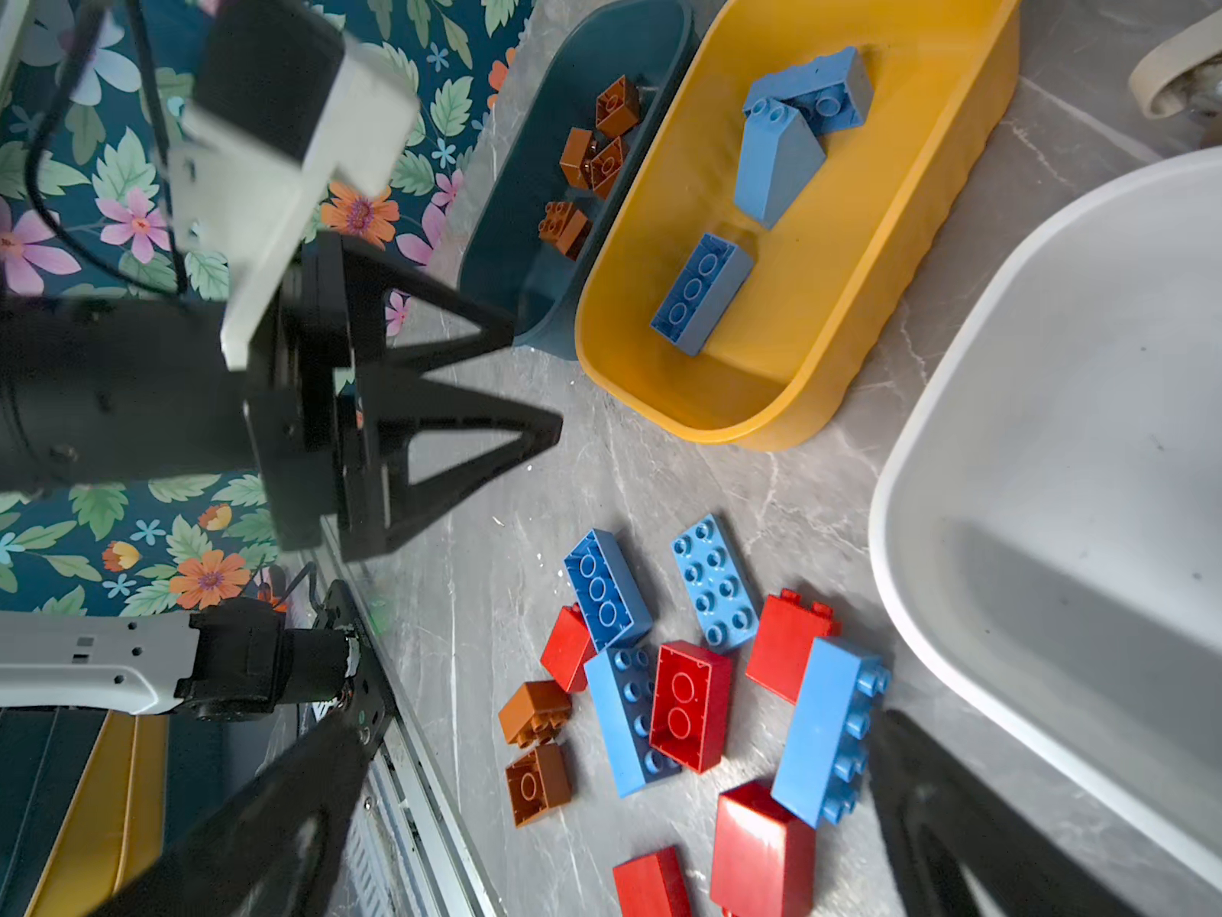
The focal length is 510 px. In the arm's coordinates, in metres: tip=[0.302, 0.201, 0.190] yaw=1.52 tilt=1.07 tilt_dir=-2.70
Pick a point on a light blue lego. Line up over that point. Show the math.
Light blue lego: at (822, 762)
Going straight down, the gripper lands at: (875, 717)
Error right in the picture ≈ -0.014 m
Error up in the picture ≈ -0.015 m
Picture right, in the arm's axes = (cos(yaw), sin(yaw)) = (cos(1.52), sin(1.52)) = (0.051, 0.999)
Picture up, in the arm's axes = (-sin(yaw), cos(yaw)) = (-0.999, 0.051)
Move = error right · picture right + error up · picture up = -0.014 · (0.051, 0.999) + (-0.015) · (-0.999, 0.051) = (0.014, -0.015) m
Target = tip + move = (0.302, 0.201) + (0.014, -0.015) = (0.316, 0.186) m
Length of the move = √(0.014² + (-0.015)²) = 0.021 m
Lined up before moving (within 0.02 m)? 0.021 ≥ 0.02, so no
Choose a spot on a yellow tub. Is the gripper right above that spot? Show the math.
Yellow tub: at (700, 393)
Going straight down, the gripper lands at: (875, 717)
Error right in the picture ≈ -0.063 m
Error up in the picture ≈ 0.165 m
Picture right, in the arm's axes = (cos(yaw), sin(yaw)) = (cos(1.52), sin(1.52)) = (0.051, 0.999)
Picture up, in the arm's axes = (-sin(yaw), cos(yaw)) = (-0.999, 0.051)
Move = error right · picture right + error up · picture up = -0.063 · (0.051, 0.999) + 0.165 · (-0.999, 0.051) = (-0.168, -0.055) m
Target = tip + move = (0.302, 0.201) + (-0.168, -0.055) = (0.134, 0.146) m
Length of the move = √((-0.168)² + (-0.055)²) = 0.177 m
Lined up (within 0.02 m)? 0.177 ≥ 0.02, so no
